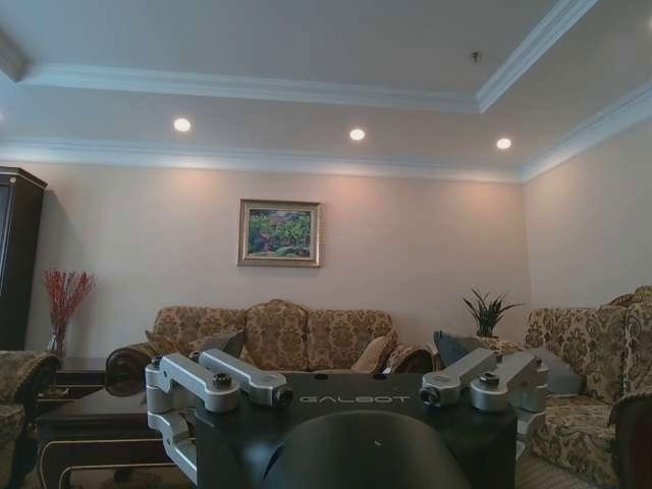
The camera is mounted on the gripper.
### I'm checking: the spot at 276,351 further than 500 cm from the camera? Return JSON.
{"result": false}

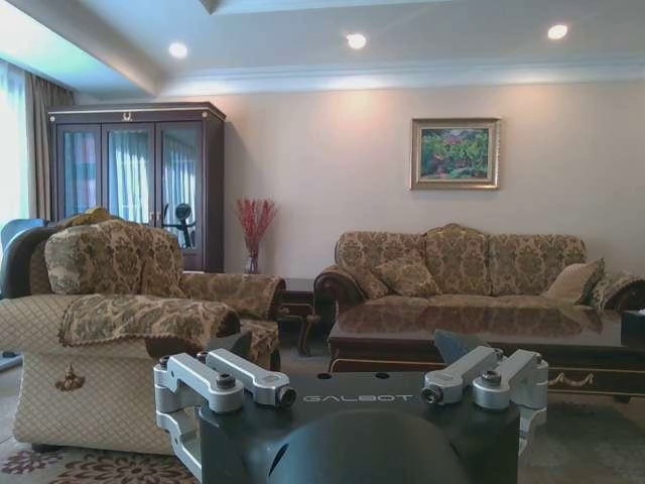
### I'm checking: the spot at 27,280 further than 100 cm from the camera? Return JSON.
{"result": true}

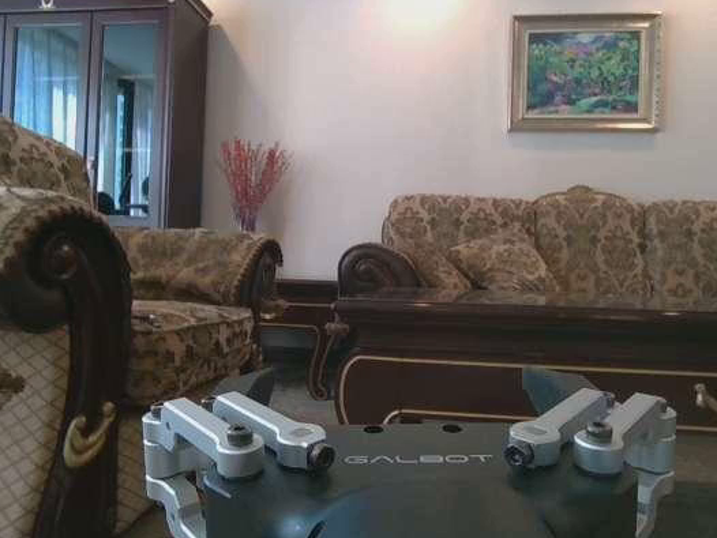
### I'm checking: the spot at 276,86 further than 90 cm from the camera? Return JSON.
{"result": true}

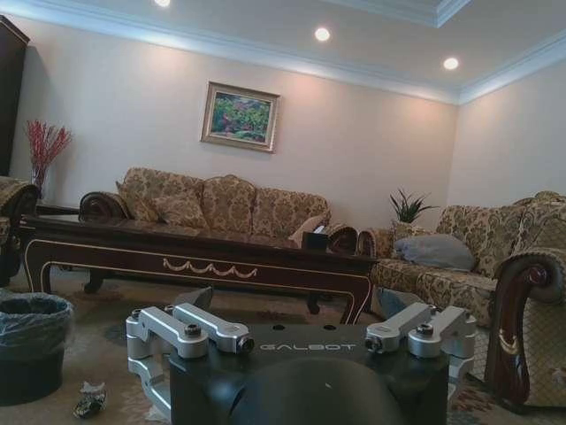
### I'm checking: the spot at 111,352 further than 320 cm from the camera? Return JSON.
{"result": false}

